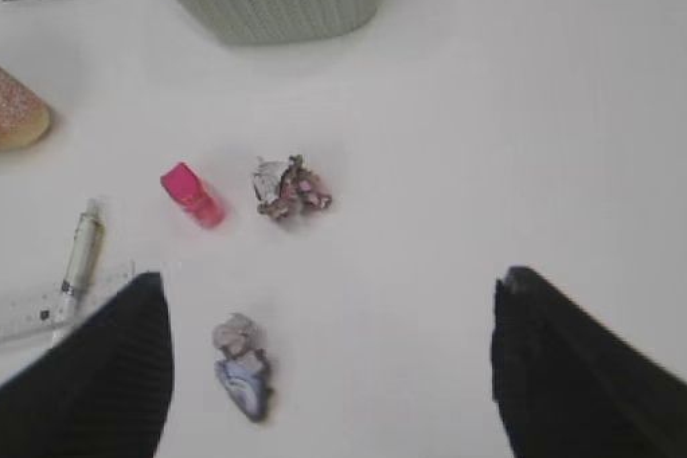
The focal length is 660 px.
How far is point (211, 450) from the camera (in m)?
0.342
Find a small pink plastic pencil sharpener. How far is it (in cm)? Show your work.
Location: (180, 183)
Opposite edges: (169, 172), (220, 222)
Size in the image = sqrt((220 - 169)**2 + (222 - 172)**2) = 71 px
Actual size ~ 4.3 cm
Distance from the camera = focal length * actual size / size in the image = 660 * 4.3 / 71 = 40.0 cm
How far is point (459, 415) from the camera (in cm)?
32.7
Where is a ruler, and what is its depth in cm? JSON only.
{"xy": [23, 316], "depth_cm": 38.6}
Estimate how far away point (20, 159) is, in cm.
45.4
